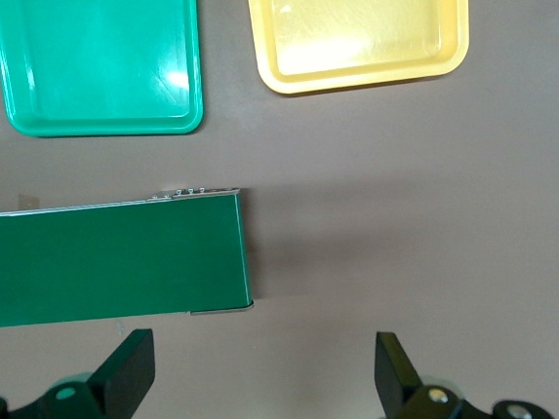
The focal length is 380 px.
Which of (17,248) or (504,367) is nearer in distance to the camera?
(17,248)

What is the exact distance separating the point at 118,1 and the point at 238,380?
1.859 ft

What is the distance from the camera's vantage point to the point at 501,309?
1.834 ft

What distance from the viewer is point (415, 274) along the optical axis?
1.807 feet

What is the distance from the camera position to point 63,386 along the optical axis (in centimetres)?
11.0

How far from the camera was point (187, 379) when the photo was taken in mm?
600

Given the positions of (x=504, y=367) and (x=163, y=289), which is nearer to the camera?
(x=163, y=289)

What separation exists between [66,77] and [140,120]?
113 mm

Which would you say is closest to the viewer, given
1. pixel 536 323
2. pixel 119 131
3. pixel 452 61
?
pixel 452 61

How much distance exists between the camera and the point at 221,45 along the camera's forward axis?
1.607 ft

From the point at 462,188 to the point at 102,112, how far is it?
19.94 inches

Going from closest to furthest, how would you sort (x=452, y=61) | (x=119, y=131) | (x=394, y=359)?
(x=394, y=359) → (x=452, y=61) → (x=119, y=131)

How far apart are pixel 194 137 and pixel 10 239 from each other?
261mm

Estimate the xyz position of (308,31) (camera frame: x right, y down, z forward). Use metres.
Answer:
(0.038, -0.230, 0.481)

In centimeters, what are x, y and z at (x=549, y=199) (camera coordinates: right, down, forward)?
(38.6, -1.4, 52.0)

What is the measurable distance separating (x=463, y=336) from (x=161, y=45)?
0.606m

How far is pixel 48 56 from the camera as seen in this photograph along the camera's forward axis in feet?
1.640

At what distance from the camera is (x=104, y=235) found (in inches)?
18.77

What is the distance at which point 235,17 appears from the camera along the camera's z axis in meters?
0.482

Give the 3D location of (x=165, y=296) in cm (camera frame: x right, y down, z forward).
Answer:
(-14.7, 11.3, 49.3)

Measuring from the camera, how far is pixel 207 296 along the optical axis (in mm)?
493

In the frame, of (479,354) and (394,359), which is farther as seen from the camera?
(479,354)

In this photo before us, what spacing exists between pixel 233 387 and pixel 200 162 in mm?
357
